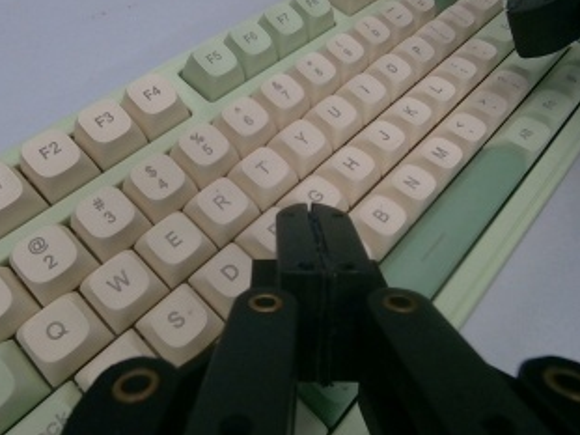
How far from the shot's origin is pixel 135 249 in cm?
11.7

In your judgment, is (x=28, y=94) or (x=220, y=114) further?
(x=28, y=94)

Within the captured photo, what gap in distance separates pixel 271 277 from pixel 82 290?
59 mm

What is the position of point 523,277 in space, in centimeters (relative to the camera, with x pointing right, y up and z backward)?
(8.9, -2.3, -16.0)

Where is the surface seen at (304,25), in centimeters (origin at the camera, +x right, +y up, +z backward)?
(0.6, 8.1, -17.0)

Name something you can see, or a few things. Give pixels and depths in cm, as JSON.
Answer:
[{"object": "keyboard", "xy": [150, 178], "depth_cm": 12.2}]

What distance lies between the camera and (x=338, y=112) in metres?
0.152

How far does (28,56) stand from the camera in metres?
0.193

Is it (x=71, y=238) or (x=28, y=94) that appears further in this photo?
(x=28, y=94)

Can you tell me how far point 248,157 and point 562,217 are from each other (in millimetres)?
137

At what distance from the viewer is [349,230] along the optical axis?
89mm

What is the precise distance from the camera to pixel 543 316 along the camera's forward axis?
15.2cm

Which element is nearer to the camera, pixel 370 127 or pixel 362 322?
pixel 362 322

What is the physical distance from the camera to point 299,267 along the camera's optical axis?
0.077 meters

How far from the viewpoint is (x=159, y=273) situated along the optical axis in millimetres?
114

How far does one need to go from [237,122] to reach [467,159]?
0.085 m

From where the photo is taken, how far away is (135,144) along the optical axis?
13.2 centimetres

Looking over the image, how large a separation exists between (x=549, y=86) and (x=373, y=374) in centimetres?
16.8
